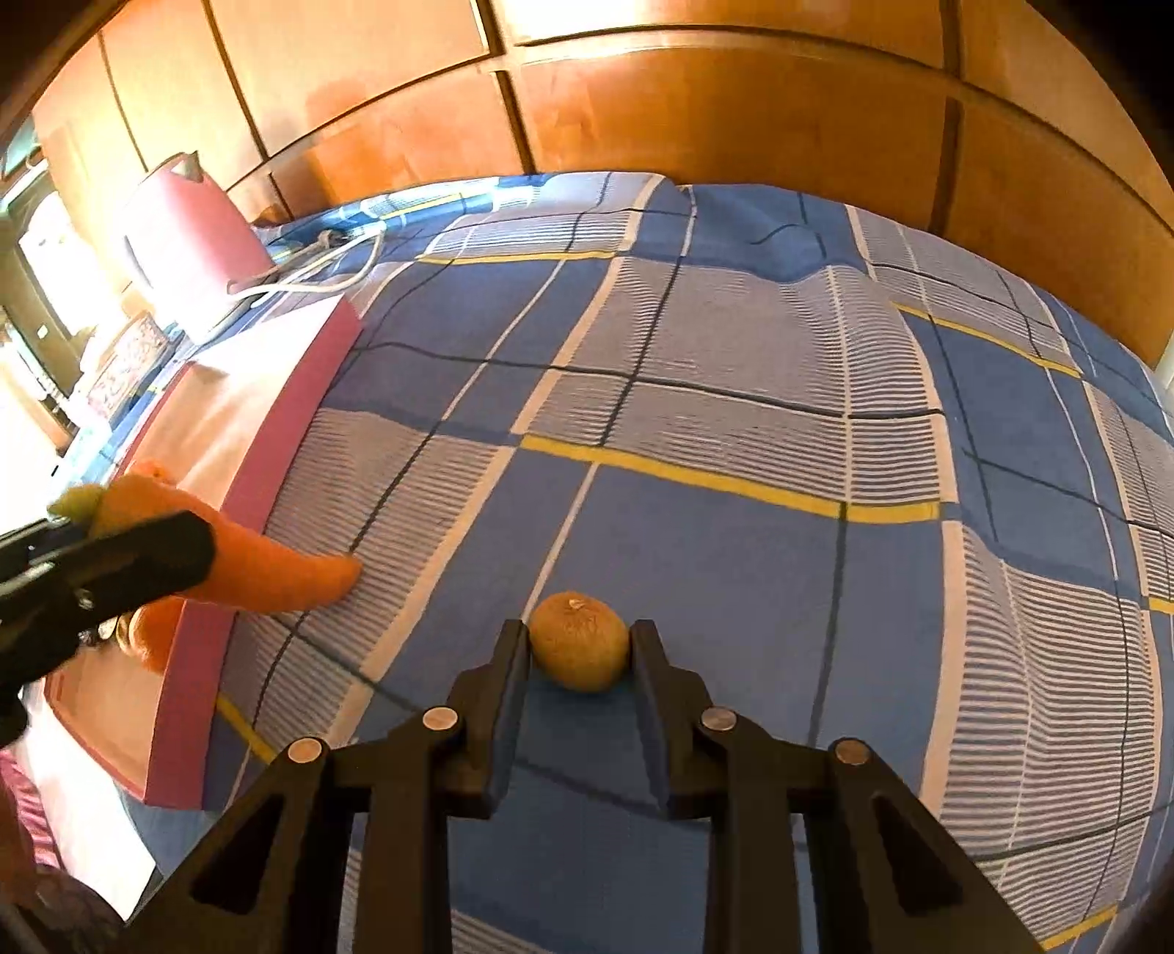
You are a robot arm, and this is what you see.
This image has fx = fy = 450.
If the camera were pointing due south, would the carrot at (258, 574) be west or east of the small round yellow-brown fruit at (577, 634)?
east
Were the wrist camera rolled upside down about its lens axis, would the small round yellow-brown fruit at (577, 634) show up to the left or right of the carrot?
left
